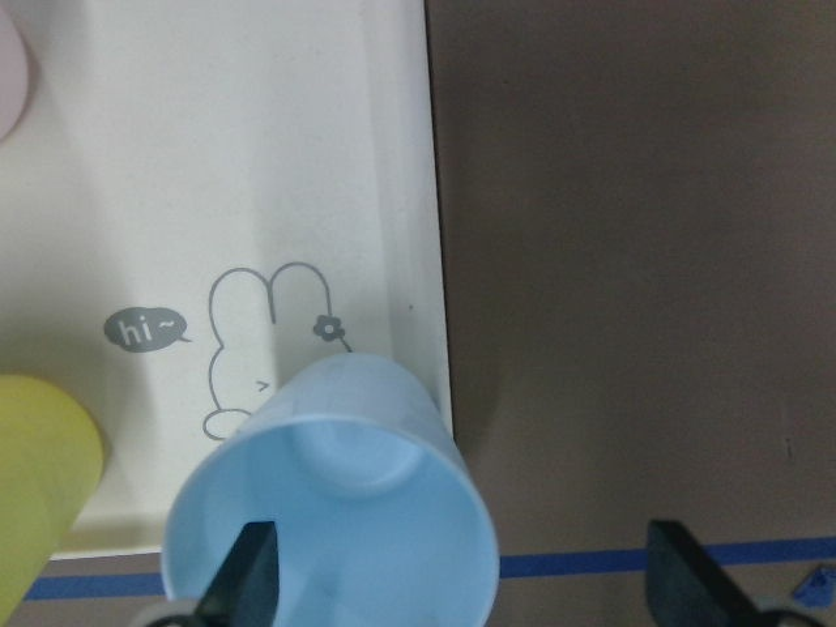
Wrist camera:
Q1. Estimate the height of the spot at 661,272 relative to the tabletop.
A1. ~0 mm

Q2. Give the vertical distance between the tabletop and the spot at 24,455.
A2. ~47 mm

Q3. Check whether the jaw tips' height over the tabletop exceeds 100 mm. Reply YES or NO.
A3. NO

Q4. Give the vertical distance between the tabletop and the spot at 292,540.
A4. ~38 mm

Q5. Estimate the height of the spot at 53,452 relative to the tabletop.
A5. ~35 mm

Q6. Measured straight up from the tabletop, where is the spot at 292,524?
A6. ~33 mm

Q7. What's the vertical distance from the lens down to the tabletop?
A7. ~208 mm

